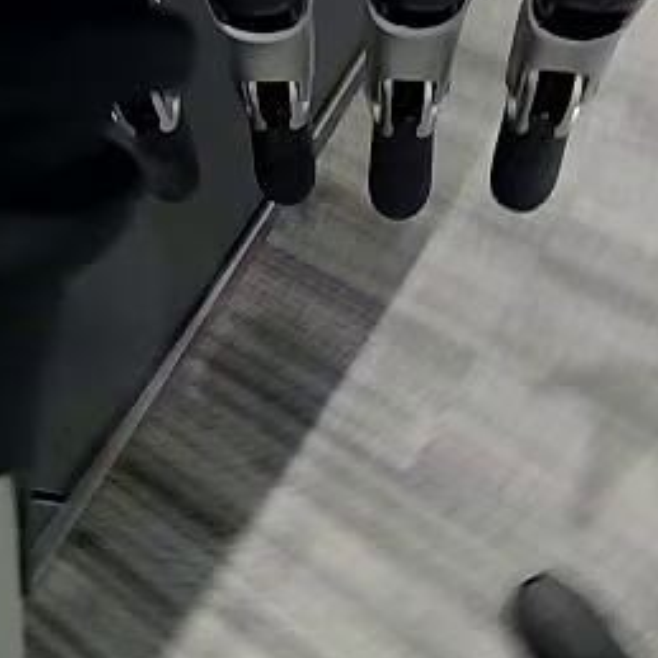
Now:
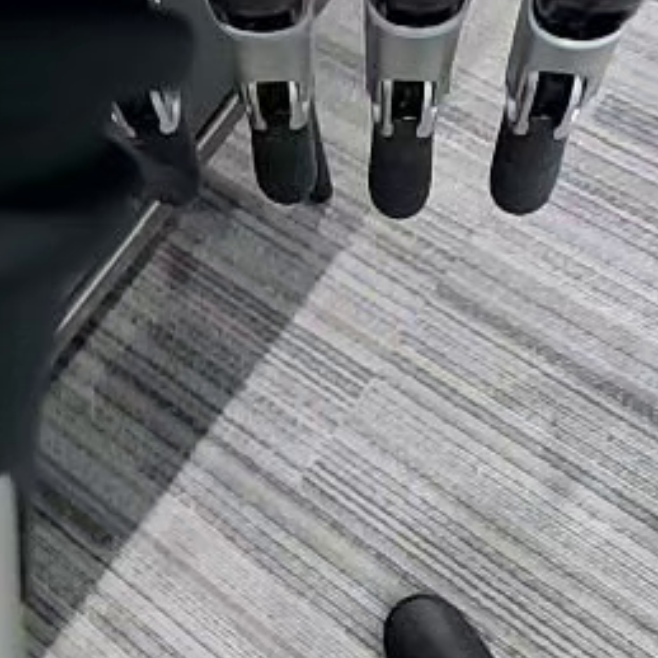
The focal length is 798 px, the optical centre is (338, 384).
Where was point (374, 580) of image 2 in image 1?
[492, 564]
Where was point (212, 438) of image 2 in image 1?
[318, 429]
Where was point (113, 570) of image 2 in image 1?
[226, 564]
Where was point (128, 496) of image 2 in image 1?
[239, 491]
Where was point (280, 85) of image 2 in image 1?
on the gripper
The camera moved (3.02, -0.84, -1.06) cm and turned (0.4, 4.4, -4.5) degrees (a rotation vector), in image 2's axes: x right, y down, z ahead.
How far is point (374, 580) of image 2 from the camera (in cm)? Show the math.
Match in image 1: (492, 564)
Lens distortion: small
Corrected for the turn = (492, 564) rotated by (-0.4, -4.4, 4.5) degrees = (415, 577)
Shift in x = 415 - 374 = 41 px
Pixels from centre = 415 - 338 = 77 px
Depth = (focal length * move right - pixels from centre * move ahead) / shift = (798 * 3.02 - 77 * (-1.06)) / 41 = (2409.96 - (-81.62)) / 41 = 2491.58 / 41 = 60.8 cm
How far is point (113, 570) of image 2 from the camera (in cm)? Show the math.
Match in image 1: (226, 564)
Lens distortion: small
Corrected for the turn = (226, 564) rotated by (-0.4, -4.4, 4.5) degrees = (148, 561)
Shift in x = 148 - 113 = 35 px
Pixels from centre = 148 - 338 = -190 px
Depth = (focal length * move right - pixels from centre * move ahead) / shift = (798 * 3.02 - (-190) * (-1.06)) / 35 = (2409.96 - 201.4) / 35 = 2208.56 / 35 = 63.1 cm
